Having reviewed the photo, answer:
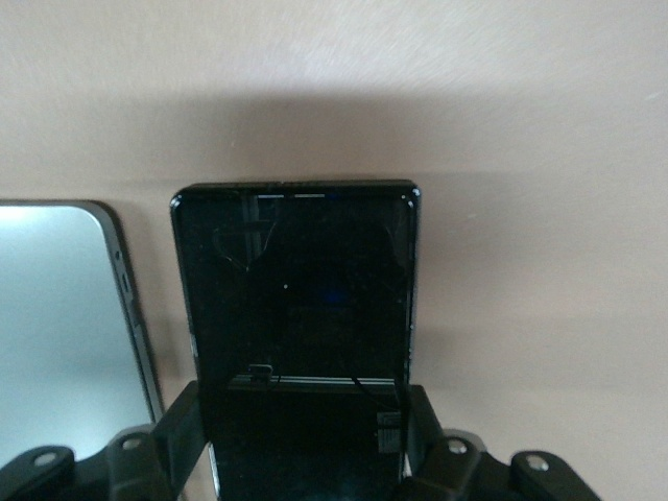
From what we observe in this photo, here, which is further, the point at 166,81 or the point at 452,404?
the point at 452,404

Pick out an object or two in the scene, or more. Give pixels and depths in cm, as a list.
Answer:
- phone (297, 304): 12.1 cm

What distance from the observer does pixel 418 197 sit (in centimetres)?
11.1

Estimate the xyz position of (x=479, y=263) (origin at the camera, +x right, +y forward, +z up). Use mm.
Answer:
(56, 158, -4)

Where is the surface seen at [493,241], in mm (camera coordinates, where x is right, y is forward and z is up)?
(60, 154, 4)

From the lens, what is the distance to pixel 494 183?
14.6cm

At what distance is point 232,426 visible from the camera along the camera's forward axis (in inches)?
5.35

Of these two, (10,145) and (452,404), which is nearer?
(10,145)

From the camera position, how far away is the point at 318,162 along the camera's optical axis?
0.484 ft

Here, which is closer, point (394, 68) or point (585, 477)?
point (394, 68)

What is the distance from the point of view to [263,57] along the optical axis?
136 mm

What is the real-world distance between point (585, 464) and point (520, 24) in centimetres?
19.6

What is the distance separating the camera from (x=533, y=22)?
0.127m

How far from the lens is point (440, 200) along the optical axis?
15.0cm

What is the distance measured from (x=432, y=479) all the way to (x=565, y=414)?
0.122 metres

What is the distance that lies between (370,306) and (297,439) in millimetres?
55

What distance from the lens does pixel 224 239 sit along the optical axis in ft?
0.376

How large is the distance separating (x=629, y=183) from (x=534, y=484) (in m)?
0.111
